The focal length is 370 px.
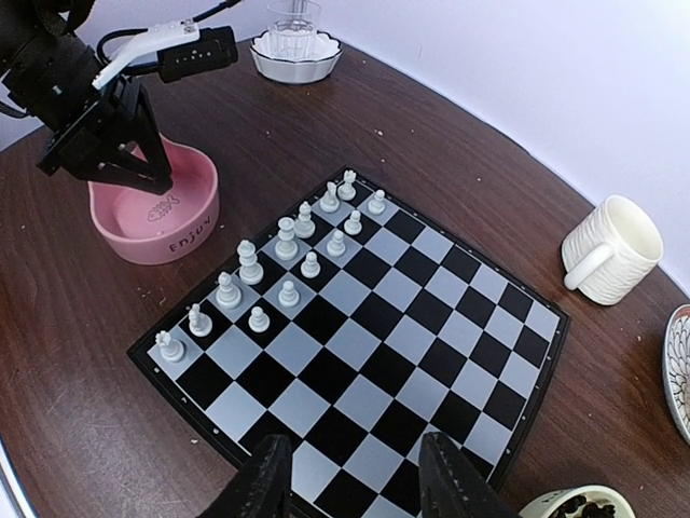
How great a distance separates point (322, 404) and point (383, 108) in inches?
15.99

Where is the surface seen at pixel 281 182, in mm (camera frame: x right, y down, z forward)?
(-72, -77, 377)

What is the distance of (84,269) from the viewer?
28.3 centimetres

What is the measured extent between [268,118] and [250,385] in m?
0.337

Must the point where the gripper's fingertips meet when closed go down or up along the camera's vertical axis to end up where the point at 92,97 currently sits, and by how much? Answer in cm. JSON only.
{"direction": "up", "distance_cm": 15.0}

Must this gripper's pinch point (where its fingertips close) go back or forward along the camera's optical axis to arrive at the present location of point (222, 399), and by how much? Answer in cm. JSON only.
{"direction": "forward", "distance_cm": 13.9}

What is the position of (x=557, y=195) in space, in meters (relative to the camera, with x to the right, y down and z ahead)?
(0.286, -0.083, 0.445)

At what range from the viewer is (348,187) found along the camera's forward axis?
0.347m

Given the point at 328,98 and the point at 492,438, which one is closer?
the point at 492,438

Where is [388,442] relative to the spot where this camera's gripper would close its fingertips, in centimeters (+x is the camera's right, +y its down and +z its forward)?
(2.5, 7.5, 13.8)

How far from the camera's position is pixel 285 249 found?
298mm

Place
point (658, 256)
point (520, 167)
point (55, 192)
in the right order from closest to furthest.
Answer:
point (658, 256) < point (55, 192) < point (520, 167)

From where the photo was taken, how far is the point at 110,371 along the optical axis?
0.782 feet

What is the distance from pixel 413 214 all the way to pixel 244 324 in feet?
0.631

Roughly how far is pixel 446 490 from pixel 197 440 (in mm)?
218

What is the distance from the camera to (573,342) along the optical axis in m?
0.315

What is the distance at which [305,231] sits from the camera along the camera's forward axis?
315 mm

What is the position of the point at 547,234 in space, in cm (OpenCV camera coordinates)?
(23.6, -2.5, 39.7)

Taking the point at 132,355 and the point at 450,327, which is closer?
the point at 132,355

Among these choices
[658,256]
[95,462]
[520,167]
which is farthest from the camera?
[520,167]

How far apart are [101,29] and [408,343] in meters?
0.623

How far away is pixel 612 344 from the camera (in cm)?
31.9

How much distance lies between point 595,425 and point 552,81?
44.3cm

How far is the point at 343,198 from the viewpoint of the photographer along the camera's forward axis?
13.79 inches

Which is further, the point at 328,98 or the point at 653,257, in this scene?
the point at 328,98

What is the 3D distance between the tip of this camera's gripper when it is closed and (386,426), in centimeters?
16.1

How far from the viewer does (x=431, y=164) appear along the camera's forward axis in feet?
1.416
